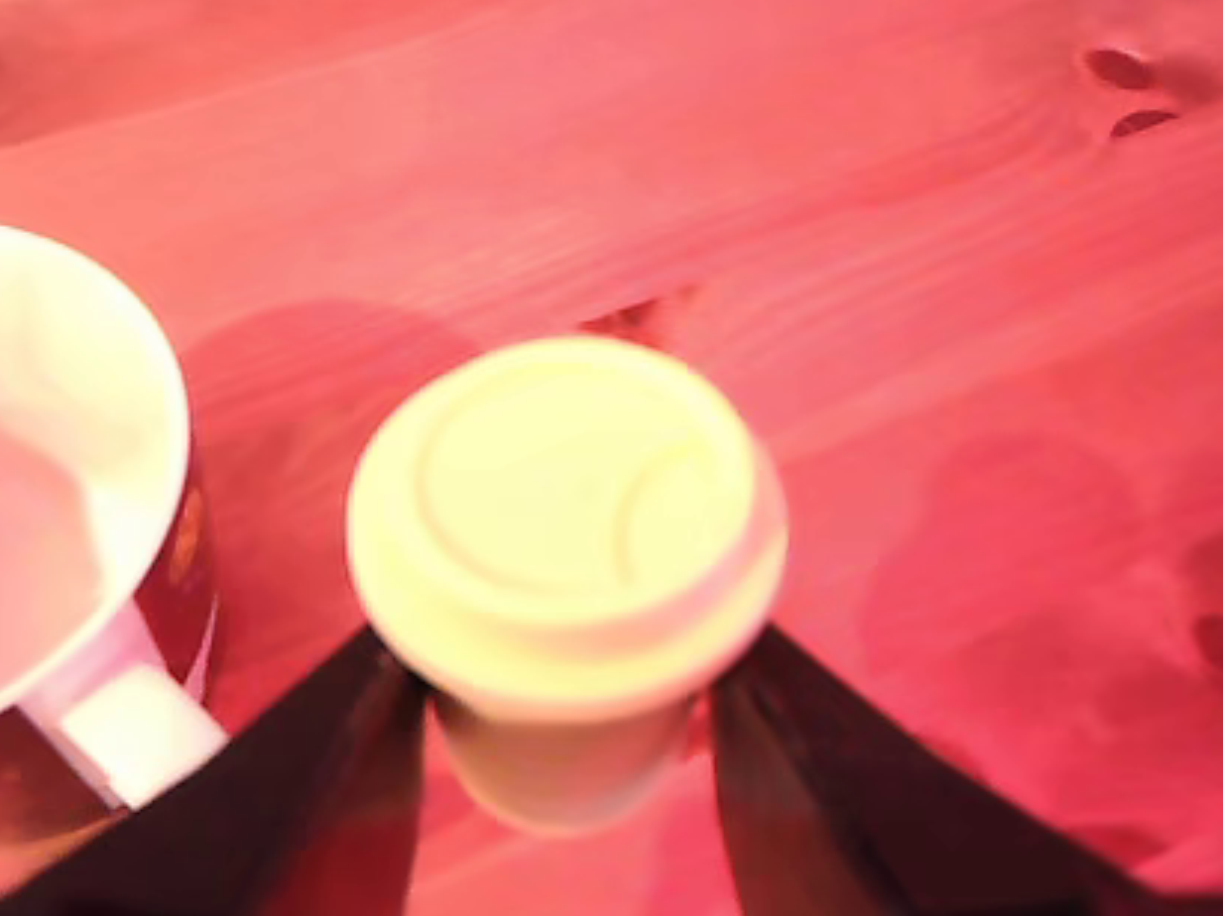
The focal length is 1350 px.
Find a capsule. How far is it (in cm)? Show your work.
Location: (569, 524)
Opposite edges: (412, 665), (769, 463)
Apparent size = √((769 − 412)² + (665 − 463)²) = 410 px
True size ≈ 3.0 cm
Distance = focal length × true size / apparent size = 1350 × 3.0 / 410 = 9.9 cm
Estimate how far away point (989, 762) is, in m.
0.243
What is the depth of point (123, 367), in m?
0.199
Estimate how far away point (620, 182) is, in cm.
31.0
